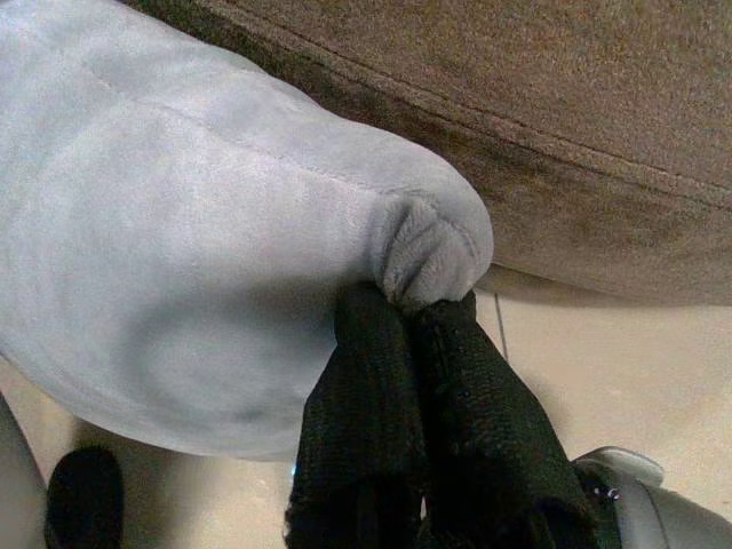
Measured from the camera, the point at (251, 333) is 9.9 centimetres away.
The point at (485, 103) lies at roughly 16.0 centimetres from the camera.
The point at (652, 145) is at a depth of 16.6 centimetres.
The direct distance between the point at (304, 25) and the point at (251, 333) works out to 9.2 centimetres.
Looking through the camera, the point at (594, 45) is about 13.9 centimetres away.
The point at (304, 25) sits 13.5 centimetres from the camera.
